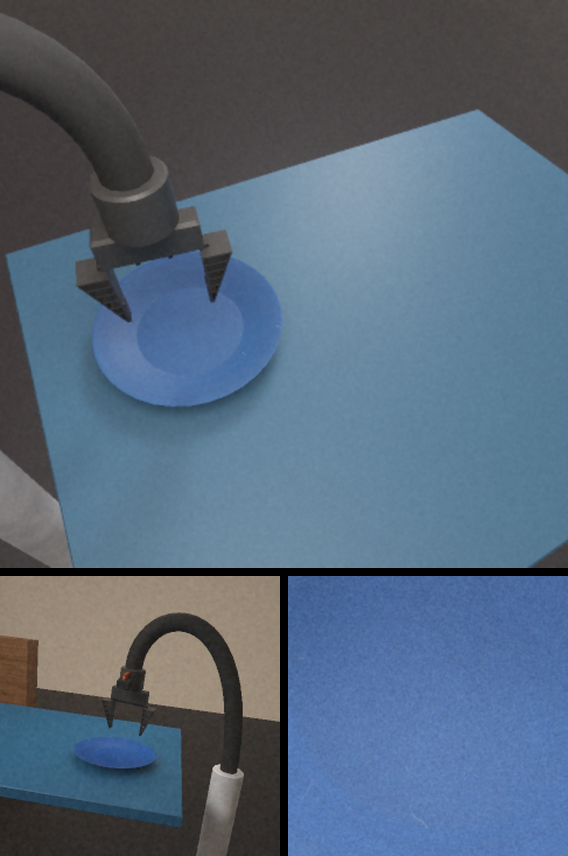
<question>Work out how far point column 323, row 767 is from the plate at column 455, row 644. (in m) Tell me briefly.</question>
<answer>Around 0.077 m.</answer>
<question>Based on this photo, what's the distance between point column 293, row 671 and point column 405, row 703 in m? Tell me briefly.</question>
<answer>Estimated: 0.048 m.</answer>
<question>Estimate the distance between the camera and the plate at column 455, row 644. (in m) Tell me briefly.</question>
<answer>Estimated at 0.224 m.</answer>
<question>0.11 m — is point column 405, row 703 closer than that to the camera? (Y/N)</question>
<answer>N</answer>
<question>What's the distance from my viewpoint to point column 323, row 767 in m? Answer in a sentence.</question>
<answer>It's 0.236 m away.</answer>
